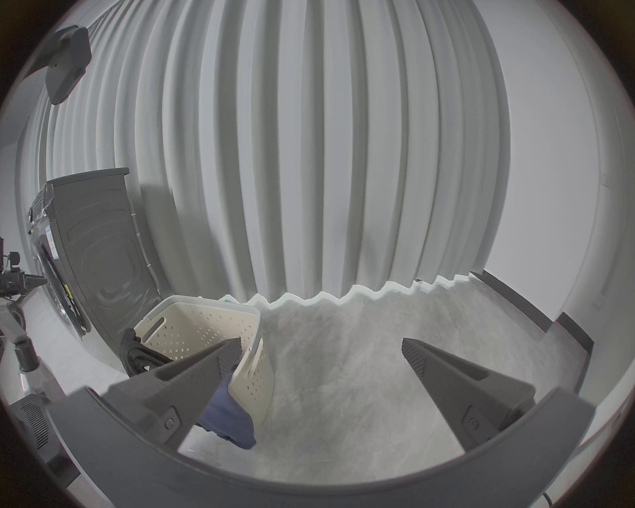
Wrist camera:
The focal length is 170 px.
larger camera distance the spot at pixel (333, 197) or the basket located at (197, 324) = The spot at pixel (333, 197).
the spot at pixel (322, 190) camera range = 78.7cm.
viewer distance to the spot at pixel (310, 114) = 60.2cm.
